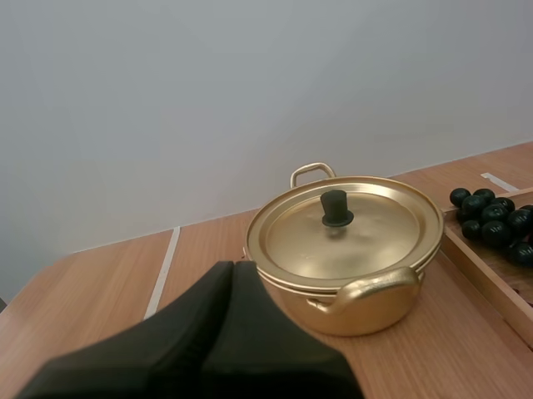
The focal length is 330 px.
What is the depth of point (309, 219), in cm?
30.6
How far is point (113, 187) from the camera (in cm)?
47.4
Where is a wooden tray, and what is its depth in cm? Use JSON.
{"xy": [504, 283], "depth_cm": 25.2}
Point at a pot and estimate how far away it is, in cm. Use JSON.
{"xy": [345, 245], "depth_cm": 25.9}
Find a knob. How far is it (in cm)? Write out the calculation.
Location: (337, 216)
Endpoints: (335, 189), (338, 226)
Size in pixels = sqrt((338 - 335)^2 + (226 - 189)^2) = 37 px
Physical size ≈ 3.2 cm
Distance from the camera = focal length * physical size / size in pixels = 330 * 3.2 / 37 = 28.5 cm
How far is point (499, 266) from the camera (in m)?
0.287
